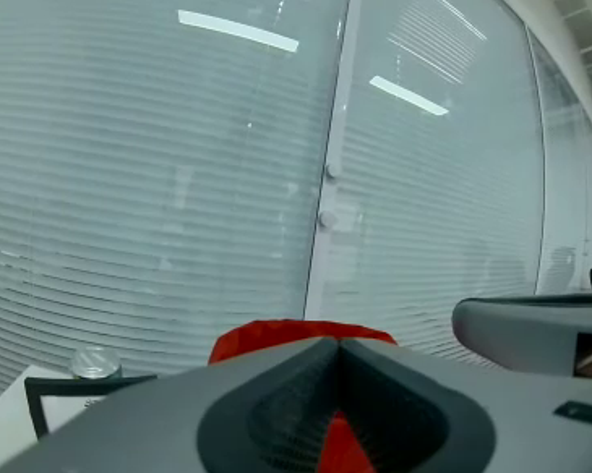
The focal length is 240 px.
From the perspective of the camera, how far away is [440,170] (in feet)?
1.783

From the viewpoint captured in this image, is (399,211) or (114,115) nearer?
(114,115)

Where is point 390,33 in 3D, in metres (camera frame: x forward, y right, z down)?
(0.467, 0.223, -0.516)

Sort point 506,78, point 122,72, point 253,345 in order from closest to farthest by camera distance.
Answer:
point 253,345
point 122,72
point 506,78

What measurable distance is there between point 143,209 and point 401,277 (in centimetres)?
53.6

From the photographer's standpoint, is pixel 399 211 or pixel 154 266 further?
pixel 399 211

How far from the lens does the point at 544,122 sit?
74.4 centimetres

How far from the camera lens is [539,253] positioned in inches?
30.74

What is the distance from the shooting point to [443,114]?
53.4cm

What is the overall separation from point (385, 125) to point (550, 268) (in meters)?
1.215

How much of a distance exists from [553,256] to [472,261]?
2.685 ft

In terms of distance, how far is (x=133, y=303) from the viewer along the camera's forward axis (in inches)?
15.06

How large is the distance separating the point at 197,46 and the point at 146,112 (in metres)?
0.154

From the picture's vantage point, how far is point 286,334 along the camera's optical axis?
0.274 m

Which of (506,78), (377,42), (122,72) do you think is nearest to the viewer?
(122,72)

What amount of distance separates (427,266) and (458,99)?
49.9 cm

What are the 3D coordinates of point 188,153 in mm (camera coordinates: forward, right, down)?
(387, -182, -136)

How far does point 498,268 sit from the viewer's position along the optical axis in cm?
66.8

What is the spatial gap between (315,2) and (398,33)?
9.20 inches

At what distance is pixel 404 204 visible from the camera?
51.7 centimetres

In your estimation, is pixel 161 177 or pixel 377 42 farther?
pixel 377 42

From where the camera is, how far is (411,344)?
56.6 centimetres

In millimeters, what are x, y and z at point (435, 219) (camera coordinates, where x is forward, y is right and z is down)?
(551, 349, -39)
